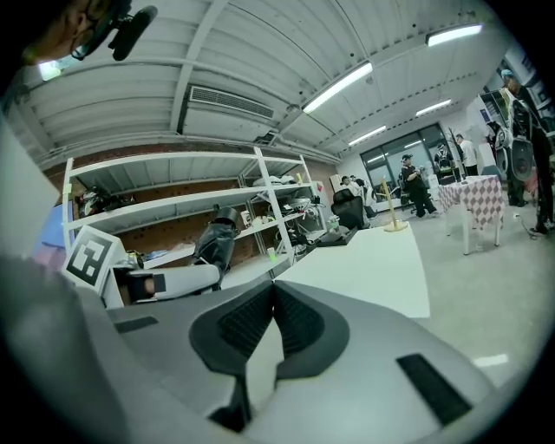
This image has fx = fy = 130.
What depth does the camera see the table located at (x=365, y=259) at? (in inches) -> 19.3 in
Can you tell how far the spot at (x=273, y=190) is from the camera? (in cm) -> 158.8 cm
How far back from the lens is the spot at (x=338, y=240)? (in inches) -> 31.6 in
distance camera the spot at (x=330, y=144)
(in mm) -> 3471 mm
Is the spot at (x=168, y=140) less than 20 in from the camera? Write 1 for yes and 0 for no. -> 0
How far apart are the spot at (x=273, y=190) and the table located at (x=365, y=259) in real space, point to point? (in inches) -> 50.7 in
